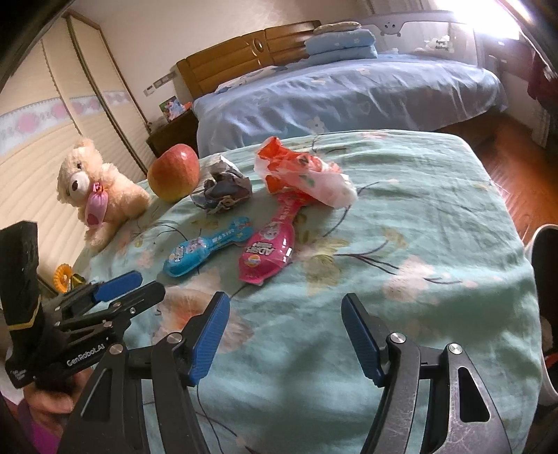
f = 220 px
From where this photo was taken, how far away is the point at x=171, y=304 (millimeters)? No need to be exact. Roughly 179 mm.
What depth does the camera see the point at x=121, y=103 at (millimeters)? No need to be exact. Roughly 1227 mm.
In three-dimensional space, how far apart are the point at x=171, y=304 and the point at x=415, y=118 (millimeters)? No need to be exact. Roughly 727 mm.
